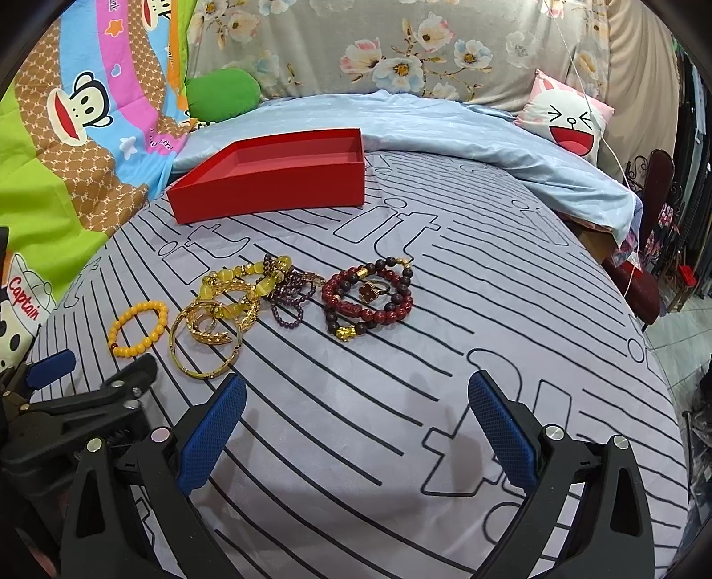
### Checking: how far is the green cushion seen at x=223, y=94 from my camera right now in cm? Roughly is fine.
77 centimeters.

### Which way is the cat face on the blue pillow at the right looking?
The pillow with the cat face isn't blue; it is pink and white.

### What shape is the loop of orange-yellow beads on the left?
The loop of orange-yellow beads is roughly circular.

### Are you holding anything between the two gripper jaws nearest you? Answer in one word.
No

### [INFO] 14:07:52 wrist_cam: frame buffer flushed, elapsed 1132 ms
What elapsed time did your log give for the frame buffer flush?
The log gave an elapsed time of 1132 ms.

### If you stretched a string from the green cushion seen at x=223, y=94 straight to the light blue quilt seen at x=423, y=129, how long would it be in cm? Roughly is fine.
86 centimeters.

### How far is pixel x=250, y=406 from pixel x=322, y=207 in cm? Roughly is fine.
22 centimeters.

